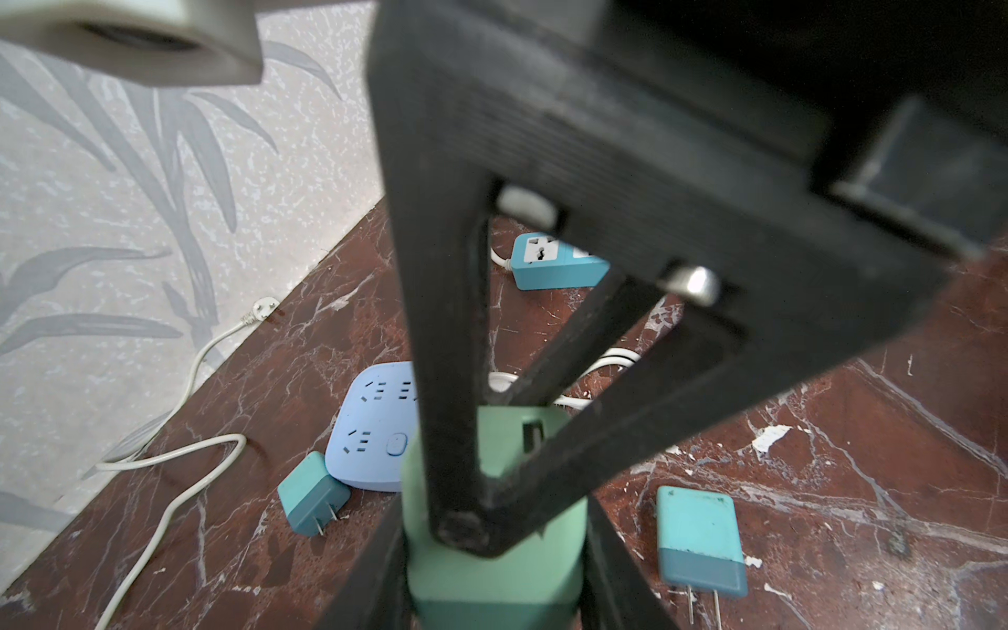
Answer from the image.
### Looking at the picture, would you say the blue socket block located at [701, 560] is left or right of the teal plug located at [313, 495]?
right

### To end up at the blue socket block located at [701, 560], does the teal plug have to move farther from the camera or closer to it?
closer

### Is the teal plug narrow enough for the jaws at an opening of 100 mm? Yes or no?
yes

